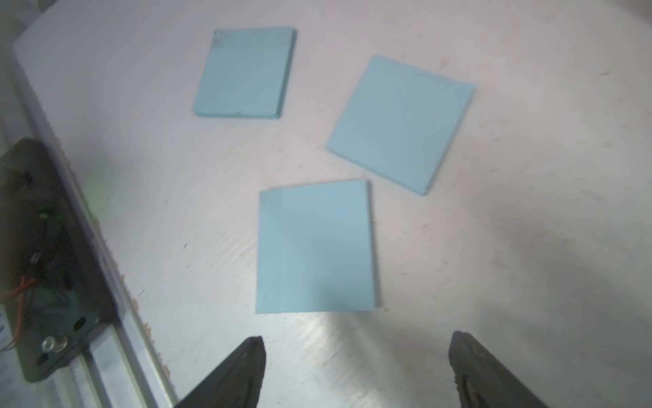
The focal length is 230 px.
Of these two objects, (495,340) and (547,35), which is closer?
(495,340)

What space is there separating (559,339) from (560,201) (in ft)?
0.236

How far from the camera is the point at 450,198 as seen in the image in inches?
5.72

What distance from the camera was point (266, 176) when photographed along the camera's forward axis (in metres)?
0.172

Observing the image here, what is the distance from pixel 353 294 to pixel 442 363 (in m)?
0.061

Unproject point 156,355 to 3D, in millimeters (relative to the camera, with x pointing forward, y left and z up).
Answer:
(159, 131, -93)

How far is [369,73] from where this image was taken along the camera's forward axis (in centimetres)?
17.4

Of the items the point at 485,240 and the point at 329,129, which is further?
the point at 329,129

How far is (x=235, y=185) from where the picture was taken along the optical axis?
175mm

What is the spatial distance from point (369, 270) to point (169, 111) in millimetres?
219

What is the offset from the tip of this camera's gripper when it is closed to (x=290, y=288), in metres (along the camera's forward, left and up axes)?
(0.052, 0.034, 0.005)

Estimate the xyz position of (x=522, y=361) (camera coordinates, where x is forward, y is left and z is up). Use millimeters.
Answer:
(122, -97, -75)

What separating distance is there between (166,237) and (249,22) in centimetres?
19.1

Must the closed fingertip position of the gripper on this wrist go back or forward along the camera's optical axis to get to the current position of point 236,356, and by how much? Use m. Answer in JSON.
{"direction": "back", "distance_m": 0.019}

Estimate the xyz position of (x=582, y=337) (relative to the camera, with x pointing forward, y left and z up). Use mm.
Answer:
(120, -128, -62)

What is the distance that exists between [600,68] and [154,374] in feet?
1.157

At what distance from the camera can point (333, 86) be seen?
0.178 metres

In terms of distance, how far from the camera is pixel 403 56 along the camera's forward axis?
172 mm

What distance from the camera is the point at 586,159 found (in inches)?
5.36

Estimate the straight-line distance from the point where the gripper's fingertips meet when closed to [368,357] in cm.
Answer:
5.3

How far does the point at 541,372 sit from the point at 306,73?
23.8 centimetres

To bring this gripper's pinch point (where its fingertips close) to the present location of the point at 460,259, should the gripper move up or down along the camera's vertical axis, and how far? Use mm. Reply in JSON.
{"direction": "up", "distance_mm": 25}

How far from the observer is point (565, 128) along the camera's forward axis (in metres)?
0.142

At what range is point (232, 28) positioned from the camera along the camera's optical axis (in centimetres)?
21.1

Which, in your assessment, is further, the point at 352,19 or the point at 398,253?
the point at 352,19
